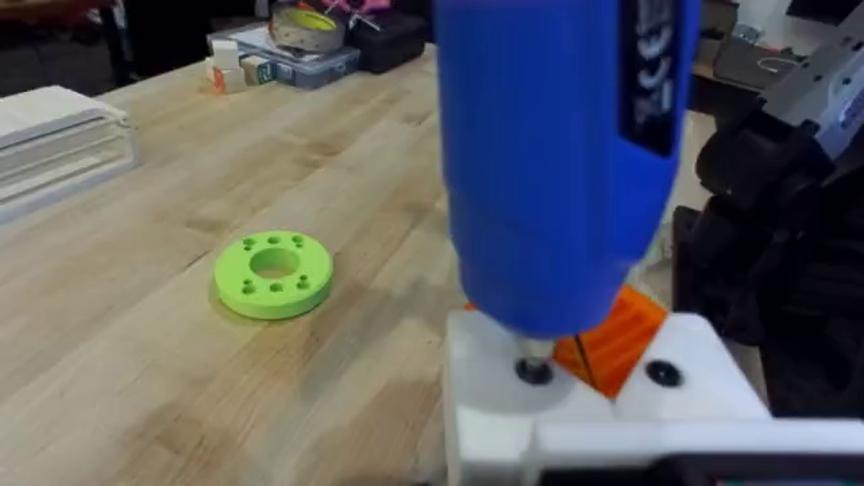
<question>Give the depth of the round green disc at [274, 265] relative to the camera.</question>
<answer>39.9 centimetres</answer>
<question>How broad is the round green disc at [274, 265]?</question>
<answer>8.4 centimetres</answer>
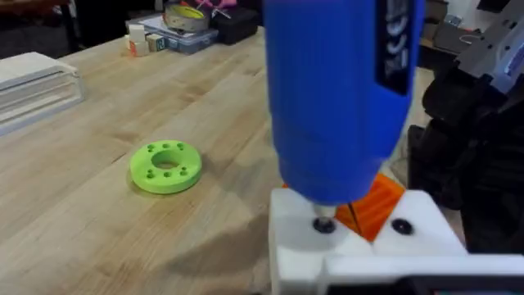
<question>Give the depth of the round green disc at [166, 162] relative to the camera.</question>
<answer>39.9 centimetres</answer>
